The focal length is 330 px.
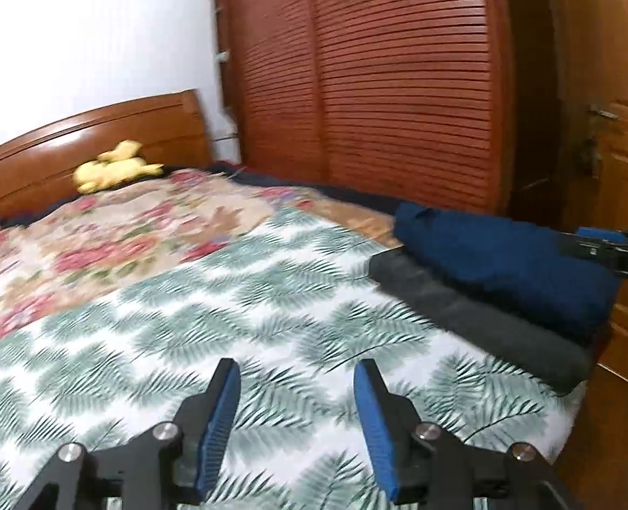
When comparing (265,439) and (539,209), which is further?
(539,209)

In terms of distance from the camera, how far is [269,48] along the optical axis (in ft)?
4.304

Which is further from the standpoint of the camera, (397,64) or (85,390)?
(397,64)

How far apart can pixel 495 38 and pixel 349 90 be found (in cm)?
53.9

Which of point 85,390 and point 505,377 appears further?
point 85,390

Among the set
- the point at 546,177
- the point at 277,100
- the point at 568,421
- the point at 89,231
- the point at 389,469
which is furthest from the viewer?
the point at 277,100

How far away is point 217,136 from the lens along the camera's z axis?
208.2 cm

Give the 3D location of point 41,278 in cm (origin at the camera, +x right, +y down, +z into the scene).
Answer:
(-82.7, 5.3, 76.0)

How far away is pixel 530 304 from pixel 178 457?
0.398 m

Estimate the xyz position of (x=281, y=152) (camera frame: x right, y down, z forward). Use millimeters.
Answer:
(-147, -481, 1494)

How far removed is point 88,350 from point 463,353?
613mm

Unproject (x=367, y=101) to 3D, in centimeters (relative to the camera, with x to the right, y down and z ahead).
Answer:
(17.3, -49.1, 97.4)

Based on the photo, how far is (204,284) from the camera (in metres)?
0.667

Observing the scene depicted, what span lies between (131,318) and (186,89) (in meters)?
1.814

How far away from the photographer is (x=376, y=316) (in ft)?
1.710

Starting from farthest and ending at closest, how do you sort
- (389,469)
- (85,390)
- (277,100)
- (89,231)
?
(277,100), (89,231), (85,390), (389,469)

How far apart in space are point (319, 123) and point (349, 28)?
39.2 cm

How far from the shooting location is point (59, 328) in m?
0.534

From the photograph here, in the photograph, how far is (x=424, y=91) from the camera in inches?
31.47

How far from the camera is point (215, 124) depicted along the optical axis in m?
2.049

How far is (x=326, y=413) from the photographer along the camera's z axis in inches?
14.12

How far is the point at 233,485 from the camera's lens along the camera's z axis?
0.268 meters

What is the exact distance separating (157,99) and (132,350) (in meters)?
1.783
